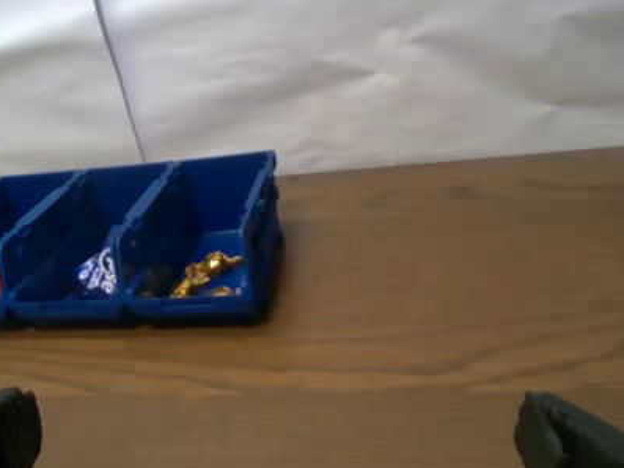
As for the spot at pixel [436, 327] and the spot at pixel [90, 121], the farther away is the spot at pixel [90, 121].
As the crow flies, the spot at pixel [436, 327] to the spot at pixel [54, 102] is 493mm.
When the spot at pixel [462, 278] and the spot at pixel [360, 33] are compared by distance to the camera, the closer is the spot at pixel [462, 278].
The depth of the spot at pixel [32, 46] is 549mm.
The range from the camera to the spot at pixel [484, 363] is 328mm.
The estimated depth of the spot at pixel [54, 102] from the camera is 580mm.
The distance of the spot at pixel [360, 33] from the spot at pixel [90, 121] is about 322mm.
